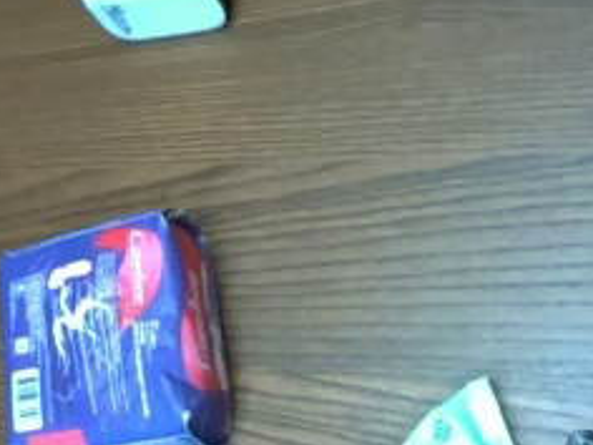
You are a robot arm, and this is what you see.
How far is the spot at <312, 172> from me, looking through this camera? Roughly is fine.
Answer:
48 centimetres
Quick one: the spot at <36, 154> or the spot at <564, 33>, which is farther out from the camera?
Answer:
The spot at <36, 154>
Say whether the spot at <363, 184> is located less than 100 centimetres from the camera that shot this.
Answer:
Yes
